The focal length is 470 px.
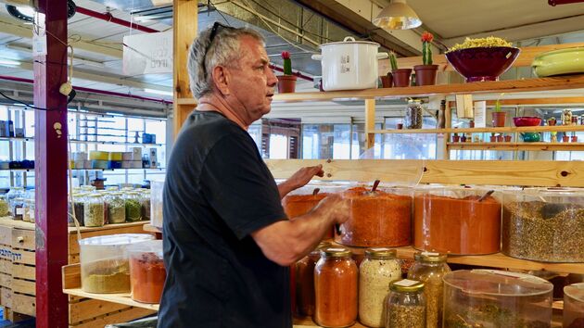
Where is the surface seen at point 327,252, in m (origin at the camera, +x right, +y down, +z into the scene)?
(0.12, 0.29, 1.56)

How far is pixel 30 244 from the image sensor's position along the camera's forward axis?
11.5 feet

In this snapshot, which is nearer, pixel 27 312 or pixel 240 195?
pixel 240 195

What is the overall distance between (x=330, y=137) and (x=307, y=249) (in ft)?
26.7

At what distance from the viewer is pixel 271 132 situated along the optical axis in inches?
414

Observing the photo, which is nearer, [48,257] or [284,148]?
[48,257]

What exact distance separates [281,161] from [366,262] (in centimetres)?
63

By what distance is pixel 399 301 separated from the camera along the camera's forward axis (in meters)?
1.42

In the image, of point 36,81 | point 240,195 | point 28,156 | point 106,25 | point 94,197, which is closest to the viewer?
point 240,195

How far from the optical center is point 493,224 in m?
1.43

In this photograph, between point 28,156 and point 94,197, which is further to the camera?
point 28,156

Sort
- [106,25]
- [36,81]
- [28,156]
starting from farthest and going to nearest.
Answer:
[28,156], [106,25], [36,81]

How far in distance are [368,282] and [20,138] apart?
22.2 ft

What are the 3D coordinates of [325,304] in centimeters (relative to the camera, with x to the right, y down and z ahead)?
(11, 47, 157)

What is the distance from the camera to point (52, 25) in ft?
7.98

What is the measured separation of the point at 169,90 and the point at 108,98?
160cm

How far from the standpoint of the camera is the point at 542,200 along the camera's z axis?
1.35 metres

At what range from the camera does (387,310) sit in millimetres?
1465

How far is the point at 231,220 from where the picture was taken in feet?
3.53

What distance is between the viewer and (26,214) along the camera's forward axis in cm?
376

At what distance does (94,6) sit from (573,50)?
14.8 ft

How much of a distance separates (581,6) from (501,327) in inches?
155

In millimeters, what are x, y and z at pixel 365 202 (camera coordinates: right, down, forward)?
(240, 125, 1537)
